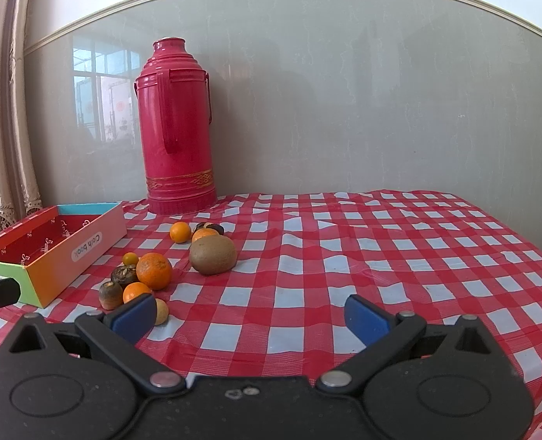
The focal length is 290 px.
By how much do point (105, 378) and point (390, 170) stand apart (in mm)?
702

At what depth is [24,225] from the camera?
1.217 feet

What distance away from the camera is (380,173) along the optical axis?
2.152ft

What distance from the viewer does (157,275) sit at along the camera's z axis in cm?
29.4

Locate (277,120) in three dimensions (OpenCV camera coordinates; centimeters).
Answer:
(1.7, -22.8, 63.6)

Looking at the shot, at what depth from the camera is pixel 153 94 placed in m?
0.477

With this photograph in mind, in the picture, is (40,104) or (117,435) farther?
(40,104)

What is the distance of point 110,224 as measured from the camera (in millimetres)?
417

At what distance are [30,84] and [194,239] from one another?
86.2 centimetres

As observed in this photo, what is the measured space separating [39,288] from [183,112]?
0.391m

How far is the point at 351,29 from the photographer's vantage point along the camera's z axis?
0.548 m

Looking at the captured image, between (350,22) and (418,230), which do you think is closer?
(418,230)

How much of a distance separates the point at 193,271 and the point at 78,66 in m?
0.723

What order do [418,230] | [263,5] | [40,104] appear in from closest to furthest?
1. [418,230]
2. [263,5]
3. [40,104]

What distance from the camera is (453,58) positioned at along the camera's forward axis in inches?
21.21

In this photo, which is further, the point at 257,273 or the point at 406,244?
the point at 406,244

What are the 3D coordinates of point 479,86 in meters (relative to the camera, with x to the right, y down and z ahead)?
(0.554, -0.350, 0.551)

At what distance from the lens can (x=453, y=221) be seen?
1.505ft

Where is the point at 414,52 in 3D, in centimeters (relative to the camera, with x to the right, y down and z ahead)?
(35.3, -40.4, 55.0)

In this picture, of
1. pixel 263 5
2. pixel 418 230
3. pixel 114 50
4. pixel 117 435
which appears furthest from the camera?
pixel 114 50

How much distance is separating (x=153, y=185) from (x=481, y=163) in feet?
2.669

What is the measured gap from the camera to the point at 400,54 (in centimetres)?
55.7

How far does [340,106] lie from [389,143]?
147 mm
